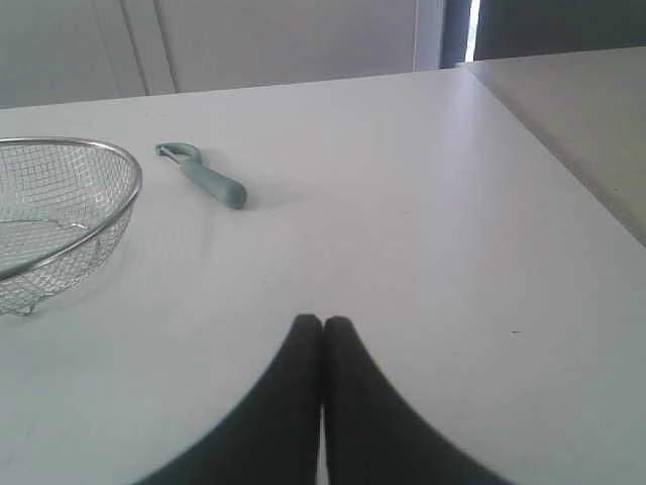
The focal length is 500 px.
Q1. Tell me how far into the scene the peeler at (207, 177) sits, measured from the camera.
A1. 18.4 inches

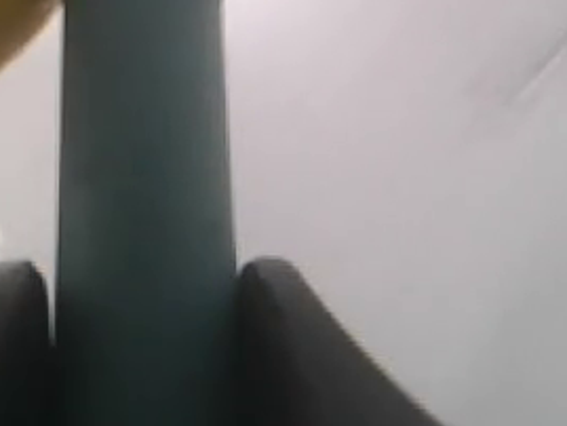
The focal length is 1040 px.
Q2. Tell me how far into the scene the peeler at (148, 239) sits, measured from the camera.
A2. 4.1 inches

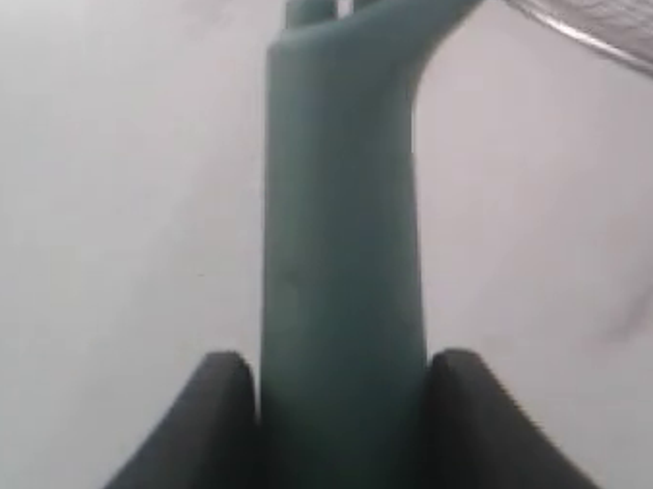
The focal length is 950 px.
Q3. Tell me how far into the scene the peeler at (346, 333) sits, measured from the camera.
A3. 4.1 inches

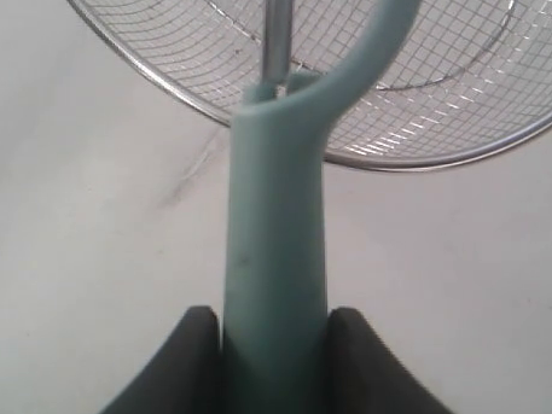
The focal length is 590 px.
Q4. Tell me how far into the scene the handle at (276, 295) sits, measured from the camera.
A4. 4.1 inches

